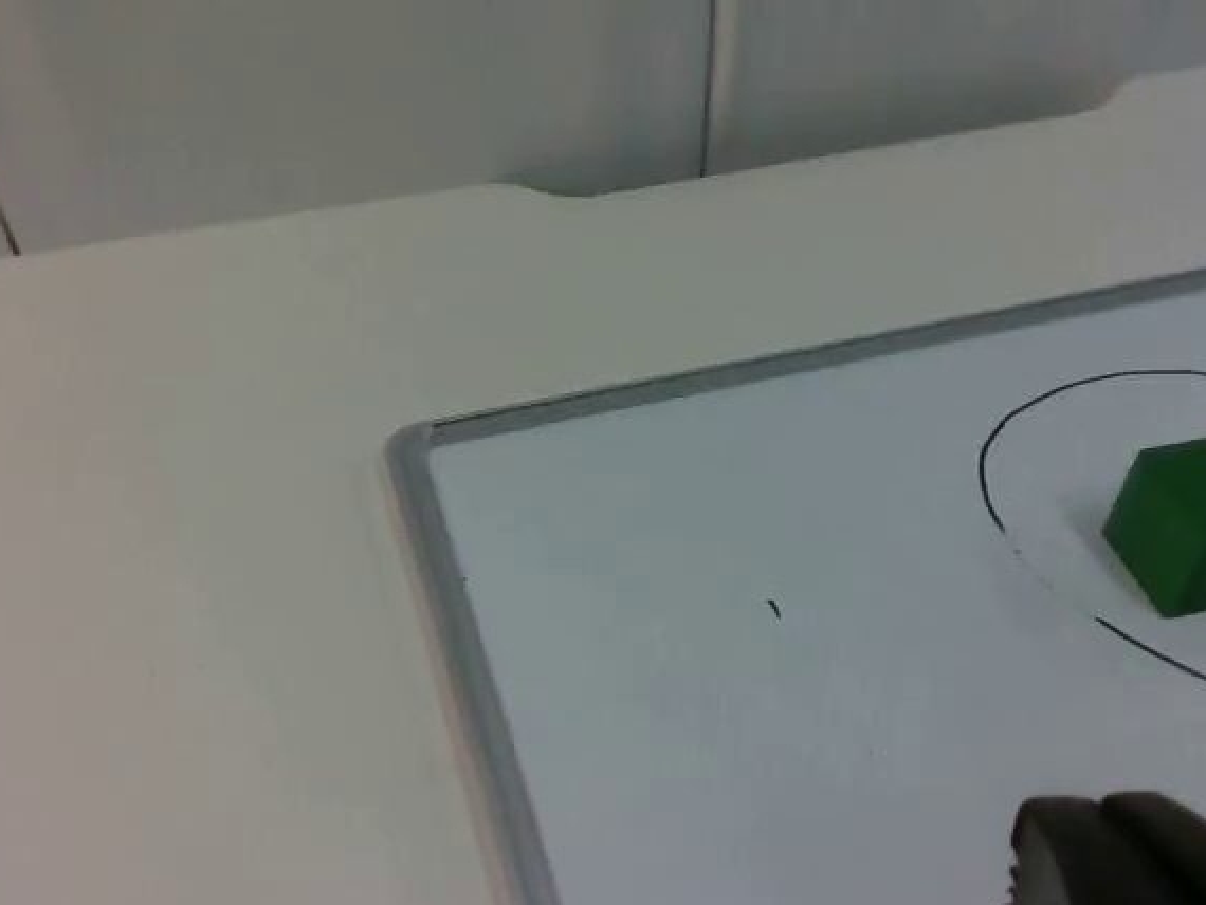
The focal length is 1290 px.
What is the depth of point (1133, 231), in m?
0.72
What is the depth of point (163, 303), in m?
0.67
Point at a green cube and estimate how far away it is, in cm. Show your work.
Pixel: (1181, 527)
Opposite edges: (1181, 445), (1181, 614)
Apparent span = 614 - 445 = 169 px
Physical span ≈ 6.8 cm
Distance from the camera = focal length × physical span / apparent span = 1290 × 6.8 / 169 = 51.9 cm
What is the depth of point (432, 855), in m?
0.46
